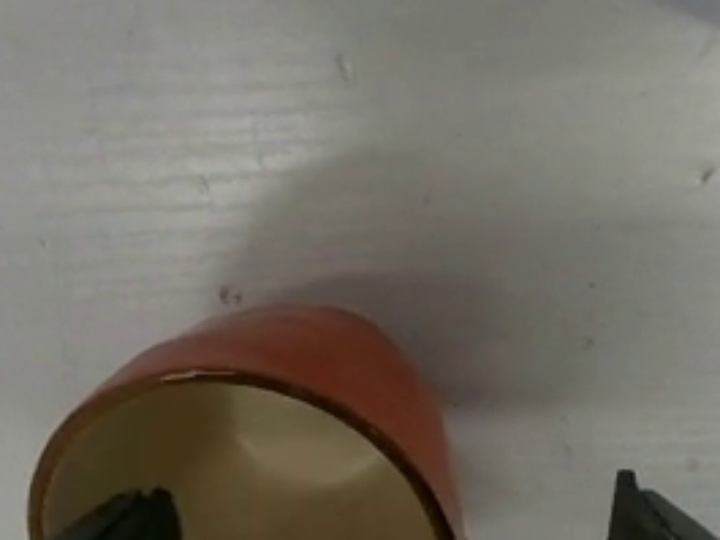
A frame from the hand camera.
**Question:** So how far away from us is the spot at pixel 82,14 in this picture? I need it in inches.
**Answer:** About 7.2in.

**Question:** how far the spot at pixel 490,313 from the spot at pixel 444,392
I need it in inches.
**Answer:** About 0.7in.

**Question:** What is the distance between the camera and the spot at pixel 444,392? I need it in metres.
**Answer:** About 0.194m.

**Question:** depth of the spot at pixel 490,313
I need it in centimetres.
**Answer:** About 18.7cm.

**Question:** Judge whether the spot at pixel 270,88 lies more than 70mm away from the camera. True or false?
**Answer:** True.

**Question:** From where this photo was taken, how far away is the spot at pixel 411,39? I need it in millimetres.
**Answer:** About 174mm.

